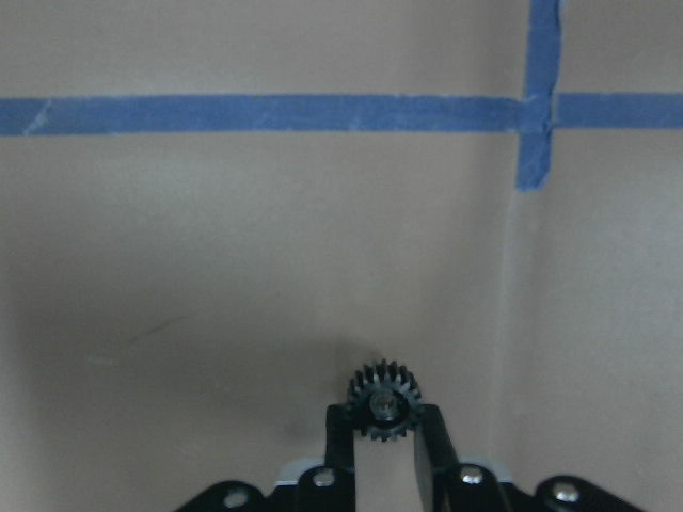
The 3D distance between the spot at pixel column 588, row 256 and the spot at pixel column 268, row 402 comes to 4.5 inches.
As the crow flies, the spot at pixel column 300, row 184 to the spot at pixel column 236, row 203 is 0.8 inches.
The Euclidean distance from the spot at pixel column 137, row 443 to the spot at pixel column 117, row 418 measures 0.4 inches.
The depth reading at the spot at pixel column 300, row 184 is 5.9 inches.
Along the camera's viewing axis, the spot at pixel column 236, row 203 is 5.9 inches out.
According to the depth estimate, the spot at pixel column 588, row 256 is 6.3 inches from the camera.
